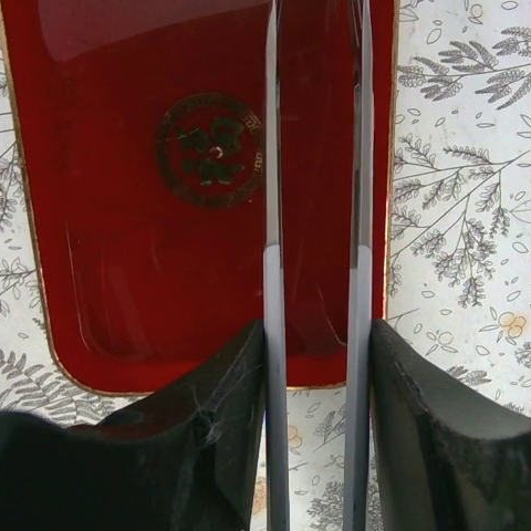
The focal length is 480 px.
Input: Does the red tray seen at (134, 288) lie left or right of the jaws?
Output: left
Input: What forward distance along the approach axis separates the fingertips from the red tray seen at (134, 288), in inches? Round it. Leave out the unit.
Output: 3
